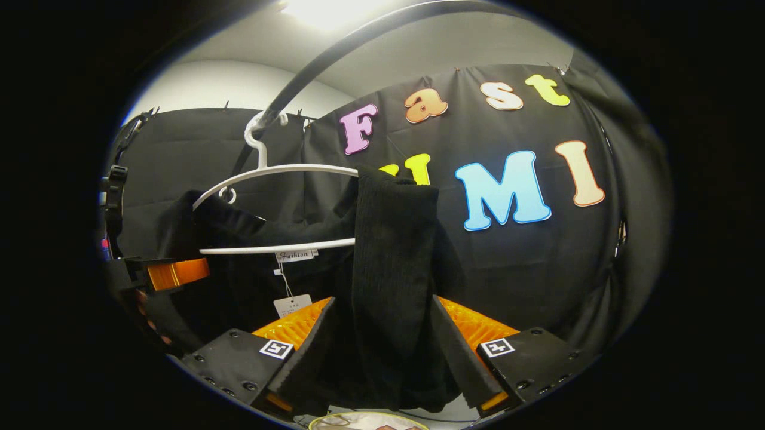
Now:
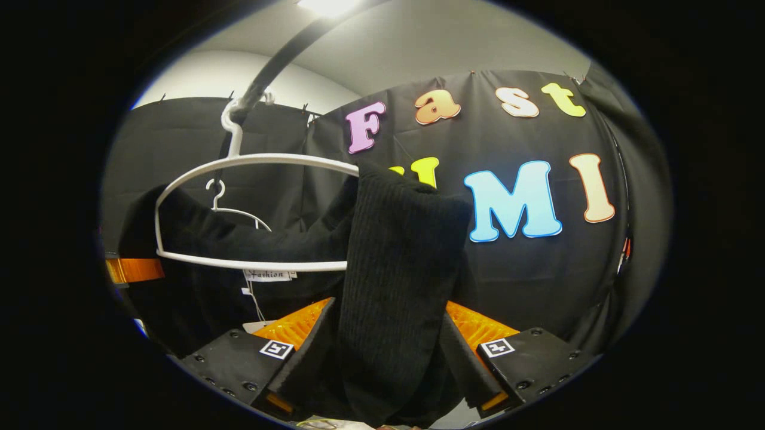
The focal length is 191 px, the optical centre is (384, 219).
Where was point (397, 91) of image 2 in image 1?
[386, 92]
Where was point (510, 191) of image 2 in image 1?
[499, 181]
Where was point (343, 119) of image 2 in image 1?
[337, 122]
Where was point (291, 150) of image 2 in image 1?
[292, 155]
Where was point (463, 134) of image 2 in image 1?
[451, 130]
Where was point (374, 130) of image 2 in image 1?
[368, 131]
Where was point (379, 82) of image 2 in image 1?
[371, 84]
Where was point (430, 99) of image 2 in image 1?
[419, 98]
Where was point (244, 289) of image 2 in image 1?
[271, 270]
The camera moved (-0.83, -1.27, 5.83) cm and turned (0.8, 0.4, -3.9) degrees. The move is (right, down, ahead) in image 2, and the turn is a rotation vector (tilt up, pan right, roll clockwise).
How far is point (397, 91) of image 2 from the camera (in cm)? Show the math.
Same point in image 1: (386, 92)
Lens distortion: too large to triangulate
Estimated depth: about 86.2 cm
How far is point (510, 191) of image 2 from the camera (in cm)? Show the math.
Same point in image 1: (499, 181)
Lens distortion: too large to triangulate
Estimated depth: about 58.4 cm
